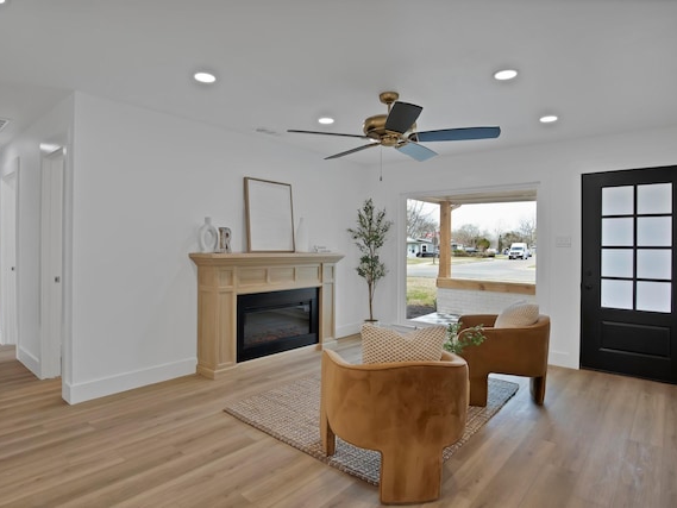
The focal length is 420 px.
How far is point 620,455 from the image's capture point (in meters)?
2.68

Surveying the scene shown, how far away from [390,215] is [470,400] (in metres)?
3.21

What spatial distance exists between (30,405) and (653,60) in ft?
16.6

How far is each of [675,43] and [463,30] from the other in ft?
4.07

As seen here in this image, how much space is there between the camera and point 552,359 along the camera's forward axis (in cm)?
474

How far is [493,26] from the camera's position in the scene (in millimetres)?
2291

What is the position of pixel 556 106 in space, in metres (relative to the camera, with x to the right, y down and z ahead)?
(1.81, -1.23, 3.56)

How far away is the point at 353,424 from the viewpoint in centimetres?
216

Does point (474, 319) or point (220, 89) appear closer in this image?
point (220, 89)

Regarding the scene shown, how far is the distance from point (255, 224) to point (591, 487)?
12.0 ft

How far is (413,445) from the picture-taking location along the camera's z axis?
213cm

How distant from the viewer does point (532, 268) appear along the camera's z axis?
628 cm

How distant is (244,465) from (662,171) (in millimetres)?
4520

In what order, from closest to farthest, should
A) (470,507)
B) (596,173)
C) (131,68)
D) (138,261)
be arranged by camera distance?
(470,507) < (131,68) < (138,261) < (596,173)

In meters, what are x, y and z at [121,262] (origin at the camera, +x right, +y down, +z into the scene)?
(-1.87, 0.07, 3.60)

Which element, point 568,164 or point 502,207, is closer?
point 568,164

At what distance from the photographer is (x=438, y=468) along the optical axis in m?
2.18

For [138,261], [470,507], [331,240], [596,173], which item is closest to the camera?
[470,507]

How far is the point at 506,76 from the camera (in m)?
2.95

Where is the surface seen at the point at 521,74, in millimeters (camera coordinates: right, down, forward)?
(1247, -1224, 2911)

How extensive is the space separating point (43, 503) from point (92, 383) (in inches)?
57.9

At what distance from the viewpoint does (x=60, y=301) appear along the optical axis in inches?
158
